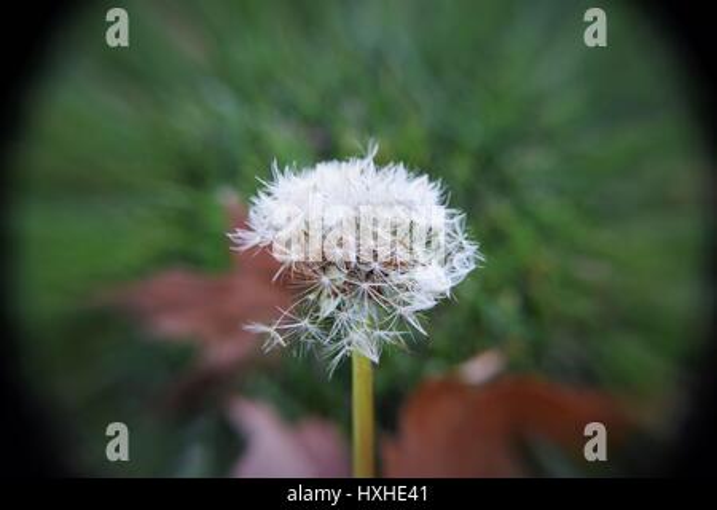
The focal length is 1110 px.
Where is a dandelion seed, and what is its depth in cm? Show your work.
Position in the image: (359, 254)
Endpoints: (231, 241), (480, 260)
Apparent size = sqrt((480 - 231)^2 + (260 - 241)^2) = 250 px
Actual size ≈ 3.9 cm
Depth = focal length * actual size / apparent size = 1110 * 3.9 / 250 = 17.3 cm
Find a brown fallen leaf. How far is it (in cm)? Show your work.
Position in the image: (491, 424)
Endpoints: (383, 443), (619, 408)
Apparent size = sqrt((619 - 383)^2 + (443 - 408)^2) = 239 px
Actual size ≈ 4.6 cm
Depth = focal length * actual size / apparent size = 1110 * 4.6 / 239 = 21.4 cm
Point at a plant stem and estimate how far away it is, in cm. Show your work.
Position in the image: (362, 415)
Endpoints: (359, 353), (364, 477)
Apparent size = sqrt((364 - 359)^2 + (477 - 353)^2) = 124 px
Actual size ≈ 2.1 cm
Depth = focal length * actual size / apparent size = 1110 * 2.1 / 124 = 18.8 cm
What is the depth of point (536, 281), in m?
0.252
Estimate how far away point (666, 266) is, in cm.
28.3
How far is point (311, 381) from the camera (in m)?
0.235
